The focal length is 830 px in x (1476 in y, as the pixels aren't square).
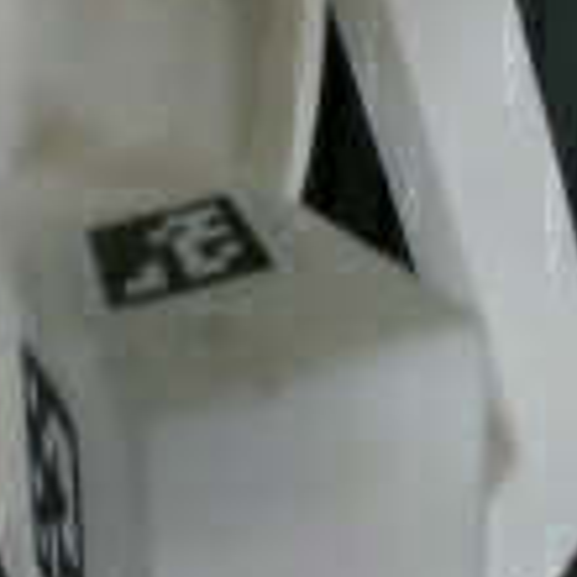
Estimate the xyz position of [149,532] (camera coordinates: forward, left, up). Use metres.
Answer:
(0.077, 0.013, -0.013)

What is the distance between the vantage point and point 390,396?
8.3cm

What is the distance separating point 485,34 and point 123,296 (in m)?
0.081

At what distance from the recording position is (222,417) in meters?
0.078

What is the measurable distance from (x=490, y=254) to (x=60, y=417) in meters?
0.091

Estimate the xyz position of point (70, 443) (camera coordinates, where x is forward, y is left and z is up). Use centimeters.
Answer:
(9.4, 2.5, -1.0)

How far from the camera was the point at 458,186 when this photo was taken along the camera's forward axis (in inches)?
6.06

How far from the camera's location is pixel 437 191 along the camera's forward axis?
156 mm

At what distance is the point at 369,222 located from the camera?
7.15 inches

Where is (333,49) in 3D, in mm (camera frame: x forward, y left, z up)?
(173, -9, 28)

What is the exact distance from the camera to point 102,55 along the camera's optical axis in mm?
149

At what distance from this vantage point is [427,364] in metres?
0.084

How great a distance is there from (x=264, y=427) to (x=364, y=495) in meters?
0.012

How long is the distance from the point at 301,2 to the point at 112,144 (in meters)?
0.038

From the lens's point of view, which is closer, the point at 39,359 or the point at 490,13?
the point at 39,359

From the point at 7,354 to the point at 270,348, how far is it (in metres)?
0.049

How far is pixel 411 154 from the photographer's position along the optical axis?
0.530 feet

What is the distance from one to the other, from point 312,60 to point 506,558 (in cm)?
7.2

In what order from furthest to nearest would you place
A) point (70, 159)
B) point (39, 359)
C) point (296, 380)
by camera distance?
1. point (70, 159)
2. point (39, 359)
3. point (296, 380)

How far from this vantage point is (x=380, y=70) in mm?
159

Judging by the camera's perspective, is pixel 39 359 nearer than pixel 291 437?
No

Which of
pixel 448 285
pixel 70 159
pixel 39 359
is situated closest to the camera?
pixel 39 359
